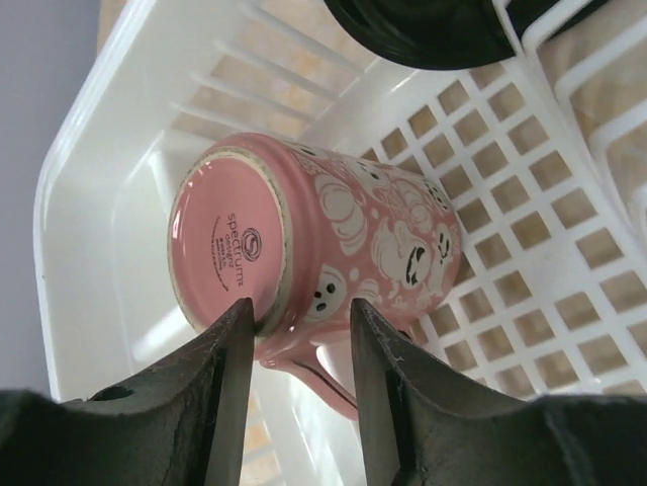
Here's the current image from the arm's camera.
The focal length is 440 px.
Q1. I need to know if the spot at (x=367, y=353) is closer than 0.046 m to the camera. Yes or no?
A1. no

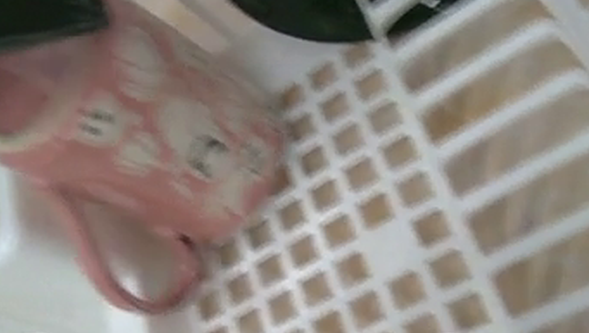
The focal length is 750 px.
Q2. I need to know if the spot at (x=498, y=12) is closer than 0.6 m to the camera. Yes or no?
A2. yes

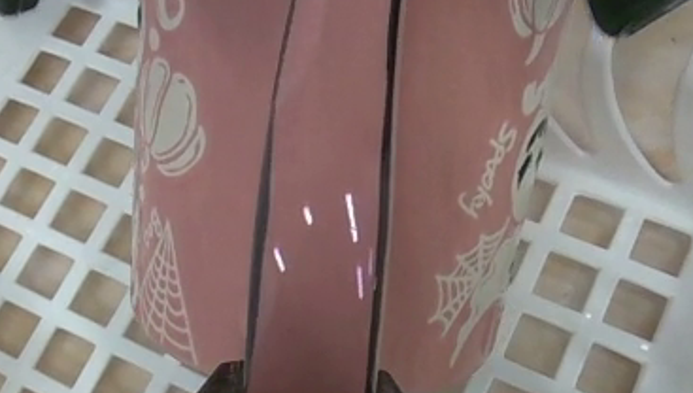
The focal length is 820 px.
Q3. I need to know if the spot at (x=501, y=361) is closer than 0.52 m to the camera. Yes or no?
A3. yes

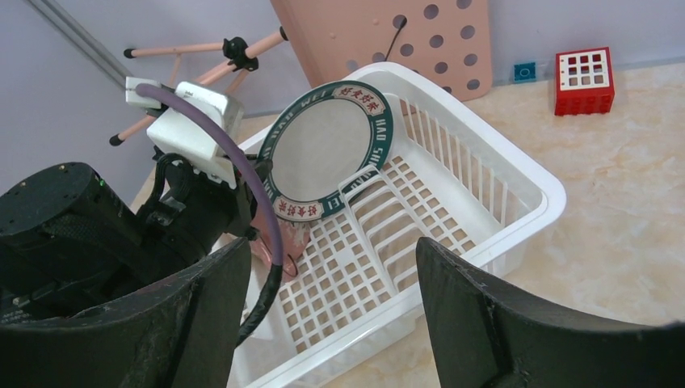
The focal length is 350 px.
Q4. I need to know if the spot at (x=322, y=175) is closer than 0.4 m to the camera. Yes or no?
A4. no

